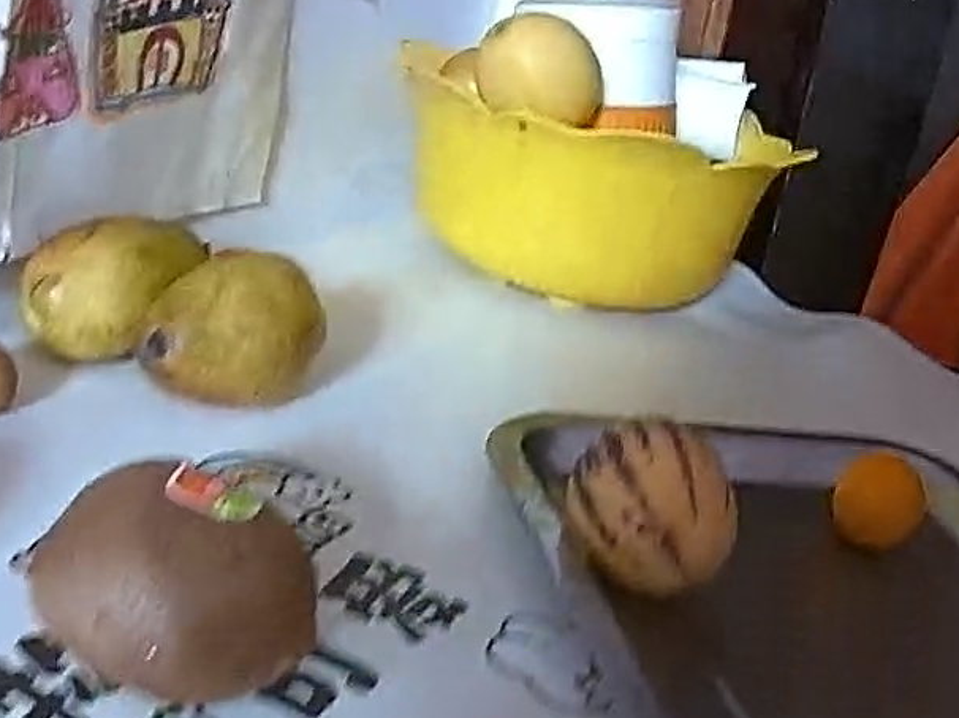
Using clock directions with 12 straight ahead, is the striped melon nearer 3 o'clock or 9 o'clock for someone in front of the camera facing it? 9 o'clock.
If I want to set a napkin beside the small orange near x=877, y=497 on the side away from the striped melon, which side of the small orange near x=877, y=497 is that in the image, right or left? Right.
If the kiwi were packed so it is in the same image column as the small orange near x=877, y=497, would that mean pushing it right? Yes.
Which would a tape measure from the camera show a smaller reading for, the kiwi or the small orange near x=877, y=497? The kiwi.
Turned upside down by a half turn, would the image show the kiwi in its left half? No.
